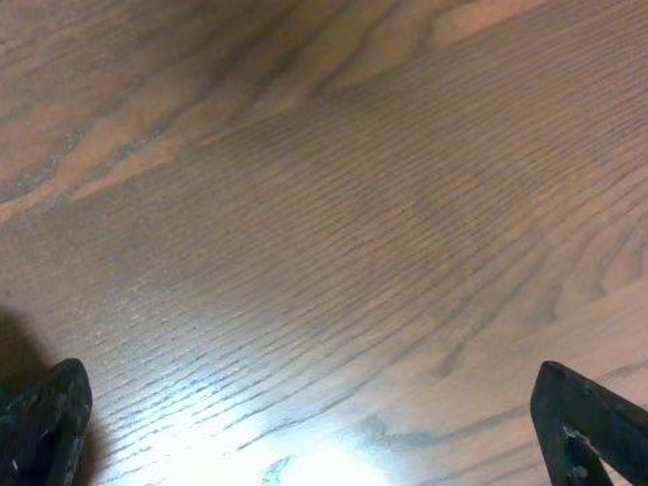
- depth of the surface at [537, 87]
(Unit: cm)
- 26.7 centimeters
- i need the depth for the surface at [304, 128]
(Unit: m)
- 0.247 meters
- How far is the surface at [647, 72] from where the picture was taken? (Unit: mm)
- 277 millimeters
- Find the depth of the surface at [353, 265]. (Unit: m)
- 0.253 meters
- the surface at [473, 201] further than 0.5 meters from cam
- nope
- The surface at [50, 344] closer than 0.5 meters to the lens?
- yep
